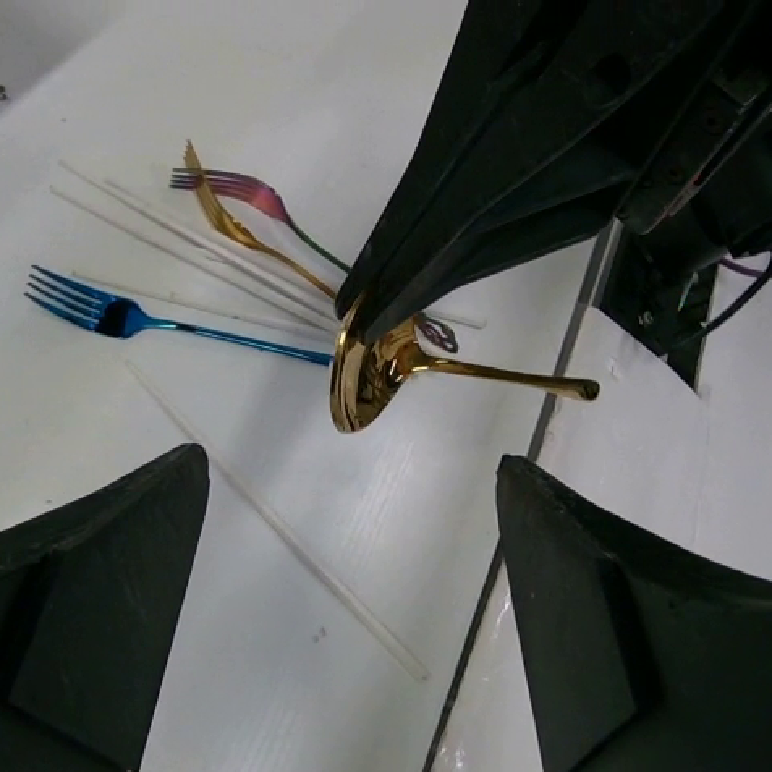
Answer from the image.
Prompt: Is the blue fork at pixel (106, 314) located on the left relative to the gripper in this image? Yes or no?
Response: Yes

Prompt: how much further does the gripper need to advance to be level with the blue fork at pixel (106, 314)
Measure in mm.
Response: 159 mm

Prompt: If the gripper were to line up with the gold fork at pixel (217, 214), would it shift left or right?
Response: Left

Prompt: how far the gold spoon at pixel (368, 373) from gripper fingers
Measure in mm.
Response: 31 mm

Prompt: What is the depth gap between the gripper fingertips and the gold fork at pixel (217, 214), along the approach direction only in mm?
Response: 240 mm

